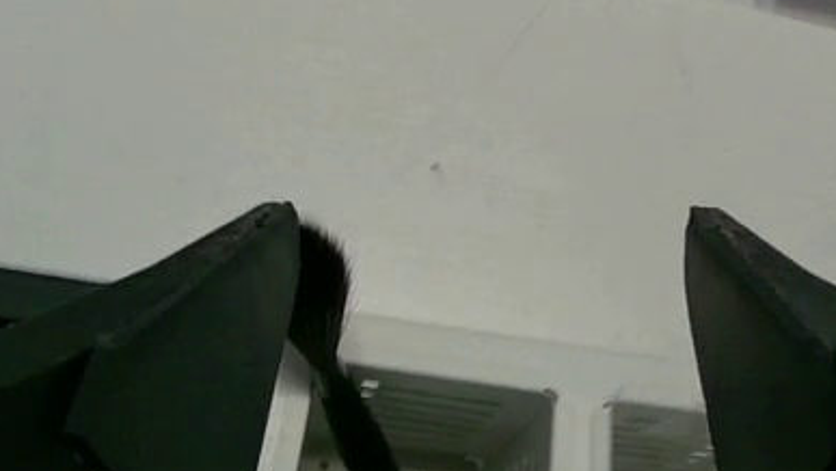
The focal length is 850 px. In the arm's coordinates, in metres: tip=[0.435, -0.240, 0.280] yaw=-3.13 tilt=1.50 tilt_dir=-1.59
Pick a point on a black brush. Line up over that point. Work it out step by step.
Black brush: at (325, 277)
Where the gripper would land: (365, 432)
Gap right in the picture ≈ -0.022 m
Gap up in the picture ≈ 0.024 m
Picture right, in the arm's axes = (cos(yaw), sin(yaw)) = (cos(-3.13), sin(-3.13)) = (-1.000, -0.012)
Picture up, in the arm's axes = (-sin(yaw), cos(yaw)) = (0.012, -1.000)
Move = gap right × picture right + gap up × picture up = -0.022 × (-1.000, -0.012) + 0.024 × (0.012, -1.000) = (0.022, -0.024) m
New position = tip + move = (0.435, -0.240) + (0.022, -0.024) = (0.457, -0.264) m
Length of the move = √(0.022² + (-0.024)²) = 0.033 m
Already lined up (within 0.02 m)? 0.033 ≥ 0.02, so no
